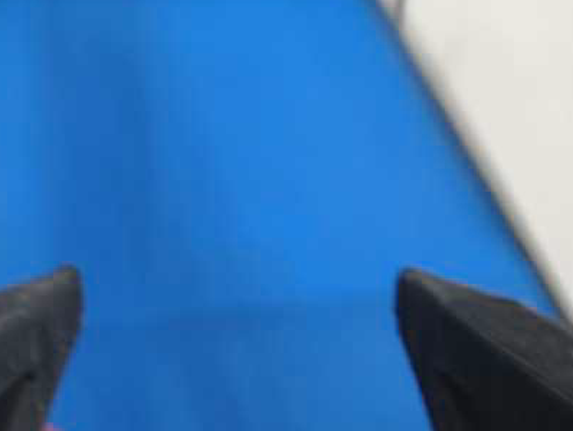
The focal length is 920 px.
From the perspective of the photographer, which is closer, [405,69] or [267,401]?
[267,401]

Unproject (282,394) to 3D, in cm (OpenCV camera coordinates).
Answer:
(-0.1, 7.8, 39.6)

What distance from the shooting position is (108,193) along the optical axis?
0.47m

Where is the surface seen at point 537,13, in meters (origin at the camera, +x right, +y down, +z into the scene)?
(0.176, -0.142, 0.664)

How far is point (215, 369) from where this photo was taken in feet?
1.31

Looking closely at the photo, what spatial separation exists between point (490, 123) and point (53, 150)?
259mm

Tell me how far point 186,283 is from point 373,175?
0.13 meters

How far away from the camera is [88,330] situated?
0.40 metres

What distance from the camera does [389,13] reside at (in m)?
0.63

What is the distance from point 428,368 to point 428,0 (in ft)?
1.77

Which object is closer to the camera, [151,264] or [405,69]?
[151,264]

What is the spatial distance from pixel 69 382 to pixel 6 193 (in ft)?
0.39

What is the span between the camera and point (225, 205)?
473 mm

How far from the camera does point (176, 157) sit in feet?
1.61

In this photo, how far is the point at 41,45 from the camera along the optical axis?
54.2 centimetres

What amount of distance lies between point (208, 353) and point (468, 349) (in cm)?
29.0

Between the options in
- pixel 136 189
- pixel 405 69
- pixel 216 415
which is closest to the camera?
pixel 216 415

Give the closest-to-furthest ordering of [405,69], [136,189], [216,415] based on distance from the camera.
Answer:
[216,415], [136,189], [405,69]

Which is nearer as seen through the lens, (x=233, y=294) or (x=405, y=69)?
(x=233, y=294)

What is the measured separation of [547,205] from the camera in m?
0.52

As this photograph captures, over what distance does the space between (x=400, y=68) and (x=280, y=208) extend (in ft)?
0.52

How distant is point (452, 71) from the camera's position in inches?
23.41

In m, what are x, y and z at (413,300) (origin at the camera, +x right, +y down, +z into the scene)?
(0.021, 0.014, 0.151)
